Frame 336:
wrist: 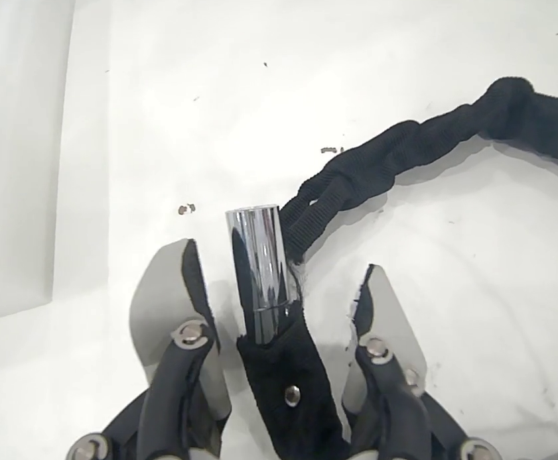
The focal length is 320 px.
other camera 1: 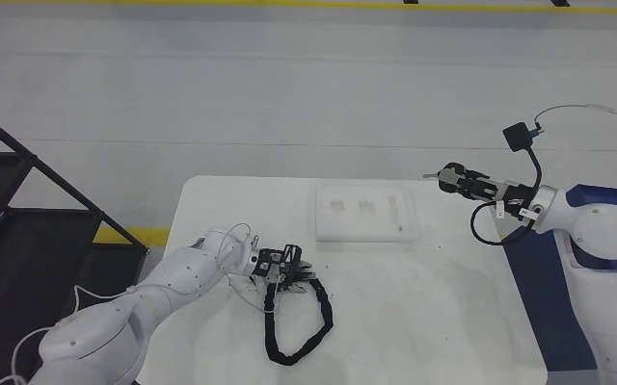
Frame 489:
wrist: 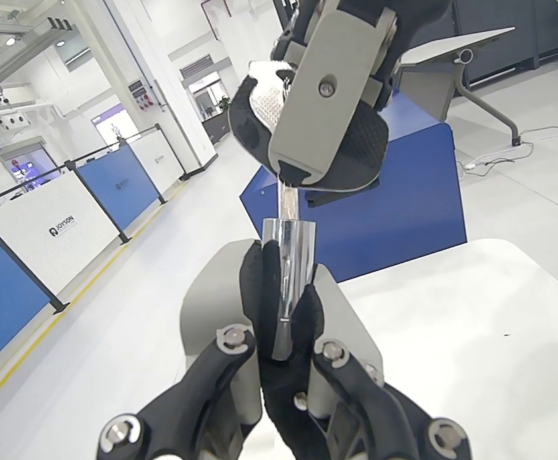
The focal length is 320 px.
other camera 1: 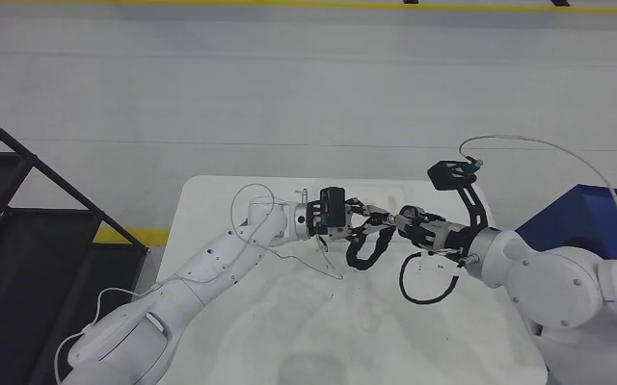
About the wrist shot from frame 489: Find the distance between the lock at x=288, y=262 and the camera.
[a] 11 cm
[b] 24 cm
[a] 11 cm

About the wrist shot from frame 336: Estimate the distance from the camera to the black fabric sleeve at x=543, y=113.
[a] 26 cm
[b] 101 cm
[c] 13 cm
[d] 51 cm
[c] 13 cm

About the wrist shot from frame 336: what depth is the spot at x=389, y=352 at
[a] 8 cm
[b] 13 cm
[a] 8 cm

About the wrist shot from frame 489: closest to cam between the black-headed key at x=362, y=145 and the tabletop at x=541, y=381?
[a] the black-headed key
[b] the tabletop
[a] the black-headed key

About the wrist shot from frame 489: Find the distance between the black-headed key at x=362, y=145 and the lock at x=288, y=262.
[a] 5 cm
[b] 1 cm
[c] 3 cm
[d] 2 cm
[a] 5 cm

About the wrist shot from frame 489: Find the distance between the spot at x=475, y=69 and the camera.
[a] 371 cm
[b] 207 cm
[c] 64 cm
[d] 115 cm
[a] 371 cm

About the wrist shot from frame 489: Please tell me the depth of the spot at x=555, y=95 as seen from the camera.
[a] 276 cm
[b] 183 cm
[a] 276 cm

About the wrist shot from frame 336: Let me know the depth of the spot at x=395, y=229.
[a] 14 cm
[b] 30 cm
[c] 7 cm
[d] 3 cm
[a] 14 cm

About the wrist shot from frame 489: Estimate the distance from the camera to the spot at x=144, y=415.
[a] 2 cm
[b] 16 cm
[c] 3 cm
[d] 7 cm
[d] 7 cm

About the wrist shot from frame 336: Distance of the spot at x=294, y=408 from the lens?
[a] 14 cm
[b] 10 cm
[b] 10 cm

